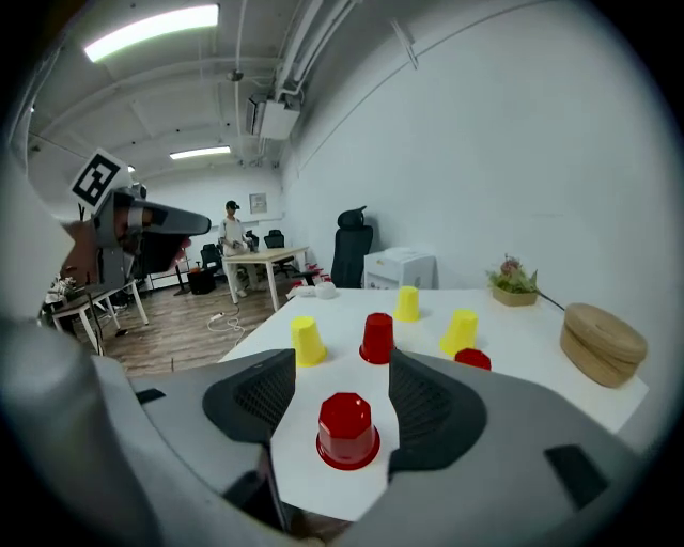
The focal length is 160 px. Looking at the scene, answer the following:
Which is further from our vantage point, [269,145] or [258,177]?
[258,177]

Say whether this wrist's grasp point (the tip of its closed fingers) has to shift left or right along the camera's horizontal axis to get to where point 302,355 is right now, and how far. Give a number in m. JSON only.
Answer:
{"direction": "left", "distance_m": 0.062}

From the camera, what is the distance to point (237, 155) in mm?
3152

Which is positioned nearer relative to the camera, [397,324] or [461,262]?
[397,324]

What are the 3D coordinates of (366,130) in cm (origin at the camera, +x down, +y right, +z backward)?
(-114.2, 19.8, -107.1)

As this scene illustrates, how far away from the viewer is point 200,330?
1.553 m

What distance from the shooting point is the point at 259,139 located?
2.770m

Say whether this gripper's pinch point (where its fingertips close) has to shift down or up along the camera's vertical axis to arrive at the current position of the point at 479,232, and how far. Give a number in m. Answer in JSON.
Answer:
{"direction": "up", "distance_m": 0.229}

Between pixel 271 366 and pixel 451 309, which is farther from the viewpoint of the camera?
pixel 451 309

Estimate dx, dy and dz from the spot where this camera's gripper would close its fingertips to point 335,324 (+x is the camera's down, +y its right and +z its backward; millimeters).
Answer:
(85, -10, -296)

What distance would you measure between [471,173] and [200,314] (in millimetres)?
3242

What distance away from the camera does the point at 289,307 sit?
50.7 cm

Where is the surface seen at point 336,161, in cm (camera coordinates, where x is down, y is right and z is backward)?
(-117.6, -6.2, -155.6)

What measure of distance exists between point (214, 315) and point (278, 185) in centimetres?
389.2

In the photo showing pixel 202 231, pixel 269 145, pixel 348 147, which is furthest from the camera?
pixel 269 145

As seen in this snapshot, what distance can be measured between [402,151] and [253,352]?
1.232 metres

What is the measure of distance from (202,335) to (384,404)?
218.4cm

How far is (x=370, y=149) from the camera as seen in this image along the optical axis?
1090mm

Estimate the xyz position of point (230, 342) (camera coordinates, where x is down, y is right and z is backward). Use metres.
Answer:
(0.750, -1.160, -1.407)

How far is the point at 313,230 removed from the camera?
8.033 ft

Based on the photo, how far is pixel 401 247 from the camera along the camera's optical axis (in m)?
1.054

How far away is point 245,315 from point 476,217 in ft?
8.266

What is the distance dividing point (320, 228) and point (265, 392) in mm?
2280

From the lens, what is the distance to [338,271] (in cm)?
141.9

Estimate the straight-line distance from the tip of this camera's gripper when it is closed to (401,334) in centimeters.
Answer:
28.2

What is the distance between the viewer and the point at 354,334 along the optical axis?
1.163 ft

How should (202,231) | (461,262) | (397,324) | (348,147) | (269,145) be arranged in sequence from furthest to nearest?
1. (269,145)
2. (348,147)
3. (461,262)
4. (397,324)
5. (202,231)
